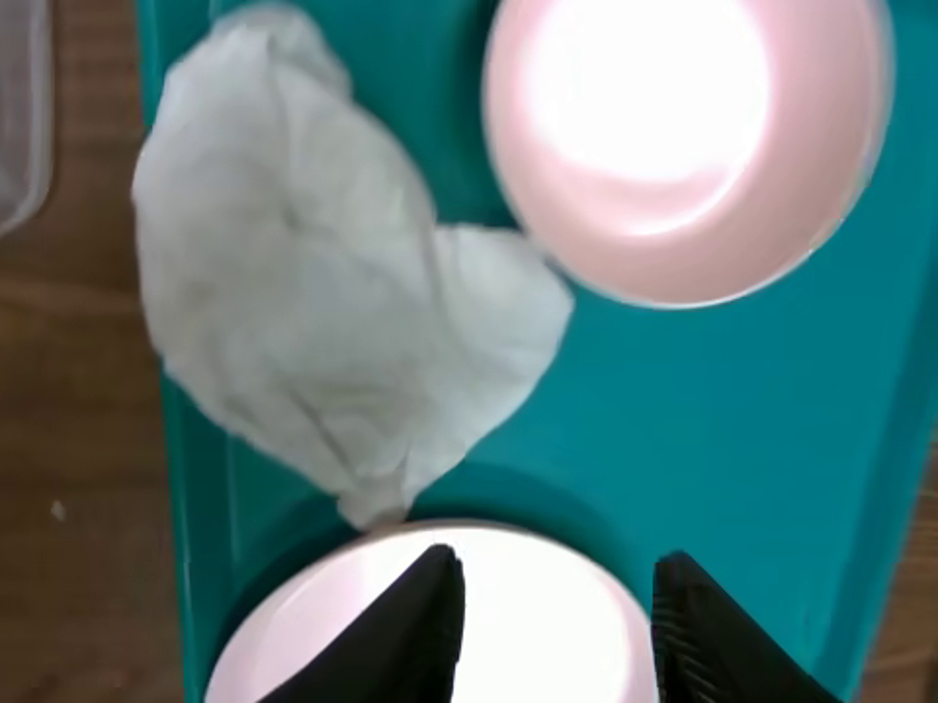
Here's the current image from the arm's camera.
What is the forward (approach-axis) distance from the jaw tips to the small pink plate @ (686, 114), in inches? Still 6.4 in.
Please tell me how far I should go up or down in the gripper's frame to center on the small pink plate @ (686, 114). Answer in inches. The gripper should go 2.0 in up.
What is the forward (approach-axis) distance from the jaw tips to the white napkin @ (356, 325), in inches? Still 4.8 in.
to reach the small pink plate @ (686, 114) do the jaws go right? Yes.
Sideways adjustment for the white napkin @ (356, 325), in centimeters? Around 6.7 cm to the left.
